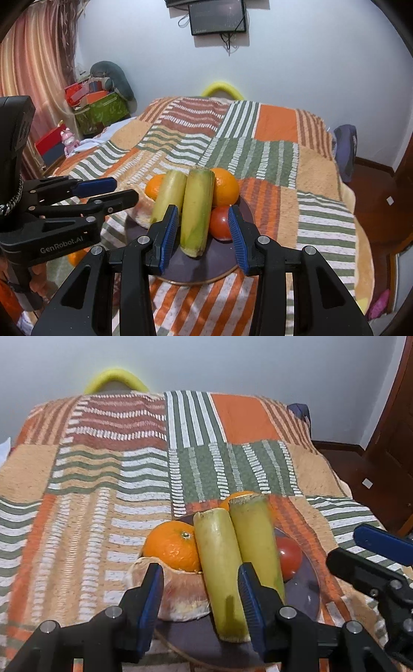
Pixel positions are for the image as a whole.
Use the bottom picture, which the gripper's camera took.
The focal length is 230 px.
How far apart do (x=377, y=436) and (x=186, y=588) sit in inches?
87.04

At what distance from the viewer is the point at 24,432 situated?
37.5cm

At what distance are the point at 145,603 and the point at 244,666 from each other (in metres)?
0.120

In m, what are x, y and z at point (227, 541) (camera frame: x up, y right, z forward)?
(-0.030, 0.017, 0.184)

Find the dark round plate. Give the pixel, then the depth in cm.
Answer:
[305,587], 22.0 cm

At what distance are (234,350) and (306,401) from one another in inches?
25.94

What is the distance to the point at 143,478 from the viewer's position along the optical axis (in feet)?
1.057

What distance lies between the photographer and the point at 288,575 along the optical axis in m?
0.216

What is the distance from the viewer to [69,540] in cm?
22.7

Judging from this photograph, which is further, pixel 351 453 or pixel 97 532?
pixel 351 453

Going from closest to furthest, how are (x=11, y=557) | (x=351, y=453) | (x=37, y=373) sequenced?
(x=11, y=557), (x=37, y=373), (x=351, y=453)

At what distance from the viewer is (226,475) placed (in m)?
0.353

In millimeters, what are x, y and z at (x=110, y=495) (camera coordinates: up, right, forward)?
(12, -126, 280)

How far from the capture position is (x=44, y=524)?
9.01 inches

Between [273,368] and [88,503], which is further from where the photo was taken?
[273,368]

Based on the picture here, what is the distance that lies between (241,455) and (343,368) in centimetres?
152.9

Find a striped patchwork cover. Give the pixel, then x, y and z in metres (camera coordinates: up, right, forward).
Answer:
[90, 513], at (-0.010, -0.143, 0.255)

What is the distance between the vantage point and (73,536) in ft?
0.766

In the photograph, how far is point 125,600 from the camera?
3.34 inches

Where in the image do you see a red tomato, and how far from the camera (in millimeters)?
(288, 556), 215 millimeters
